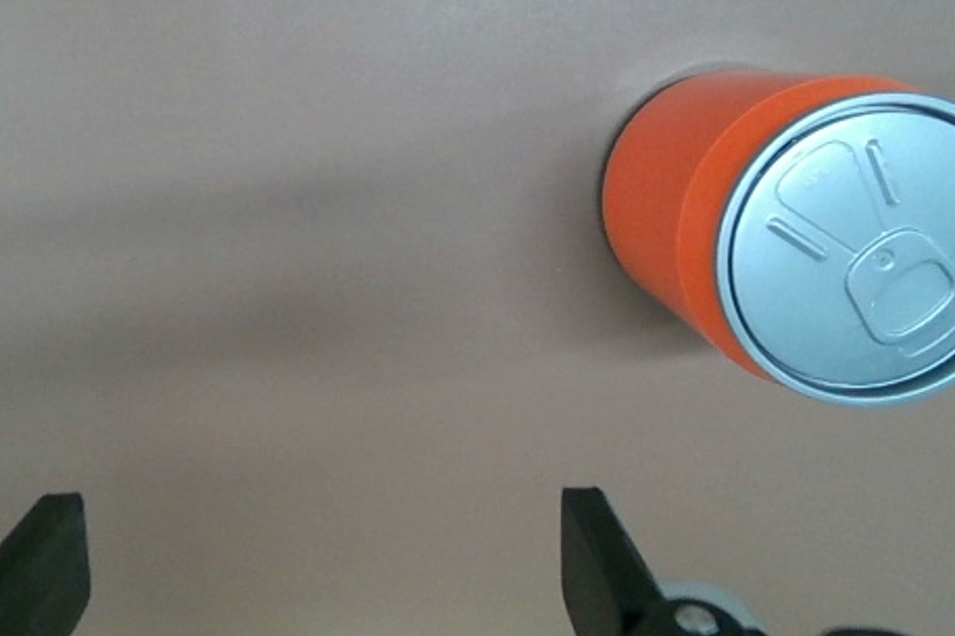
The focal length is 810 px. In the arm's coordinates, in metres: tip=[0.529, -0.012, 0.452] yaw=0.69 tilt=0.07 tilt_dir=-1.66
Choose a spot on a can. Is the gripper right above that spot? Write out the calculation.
Can: at (835, 226)
Spot straight below the gripper: (386, 188)
Offset right in the image ≈ 0.234 m
Offset up in the image ≈ 0.005 m (measured parallel to the ground, though from here the point appears below the landing spot)
Image right, in the arm's axes = (cos(yaw), sin(yaw)) = (cos(0.69), sin(0.69)) = (0.771, 0.637)
Image up, in the arm's axes = (-sin(yaw), cos(yaw)) = (-0.637, 0.771)
Move = offset right · image right + offset up · image up = 0.234 · (0.771, 0.637) + 0.005 · (-0.637, 0.771) = (0.177, 0.153) m
Goal = tip + move = (0.529, -0.012) + (0.177, 0.153) = (0.706, 0.141) m
Length of the move = √(0.177² + 0.153²) = 0.234 m
Lined up (within 0.02 m)? 0.234 ≥ 0.02, so no
